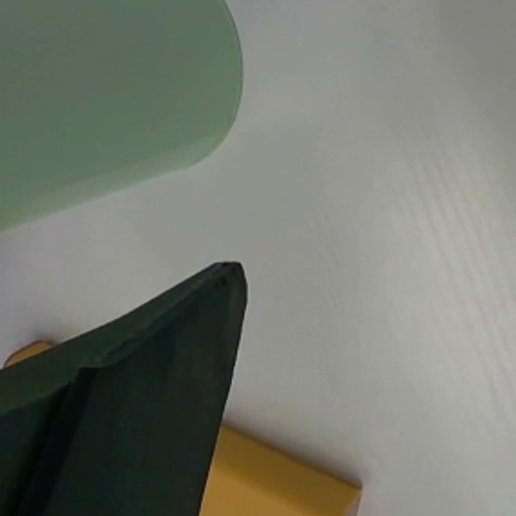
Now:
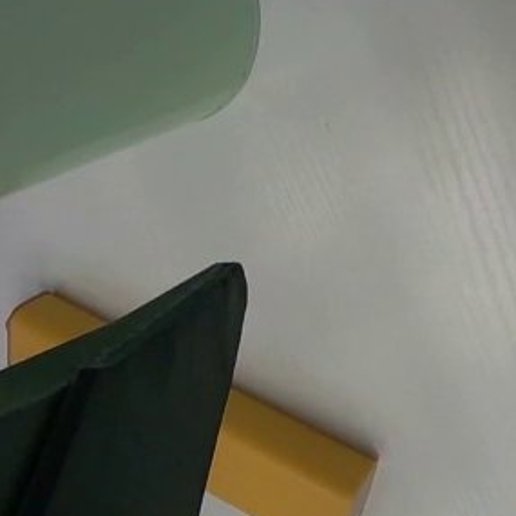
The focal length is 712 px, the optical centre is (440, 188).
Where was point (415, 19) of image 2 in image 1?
[382, 63]
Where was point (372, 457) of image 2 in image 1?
[355, 485]
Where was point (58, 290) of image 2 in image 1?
[51, 339]
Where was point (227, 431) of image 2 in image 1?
[215, 465]
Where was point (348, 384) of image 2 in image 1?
[331, 413]
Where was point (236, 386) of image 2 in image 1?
[223, 423]
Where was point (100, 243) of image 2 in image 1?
[92, 288]
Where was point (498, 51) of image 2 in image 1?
[457, 89]
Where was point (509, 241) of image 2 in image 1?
[475, 263]
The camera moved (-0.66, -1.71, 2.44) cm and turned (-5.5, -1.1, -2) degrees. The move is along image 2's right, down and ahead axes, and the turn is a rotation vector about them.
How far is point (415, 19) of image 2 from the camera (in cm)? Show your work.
Match in image 1: (382, 63)
Lens distortion: small
Without the rotation = (382, 63) rotated by (5.5, 1.1, 2) degrees = (400, -10)
Shift in y = -10 - 19 = -29 px
Pixels from centre = -10 - 188 = -198 px
Depth = (focal length * move down - pixels from centre * move ahead) / shift = (712 * (-1.71) - (-198) * 2.44) / (-29) = (-1217.52 - (-483.12)) / (-29) = -734.4 / (-29) = 25.3 cm
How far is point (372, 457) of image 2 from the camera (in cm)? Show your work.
Match in image 1: (355, 485)
Lens distortion: small
Without the rotation = (355, 485) rotated by (5.5, 1.1, 2) degrees = (363, 404)
Shift in y = 404 - 457 = -53 px
Pixels from centre = 404 - 188 = 216 px
Depth = (focal length * move down - pixels from centre * move ahead) / shift = (712 * (-1.71) - 216 * 2.44) / (-53) = (-1217.52 - 527.04) / (-53) = -1744.56 / (-53) = 32.9 cm
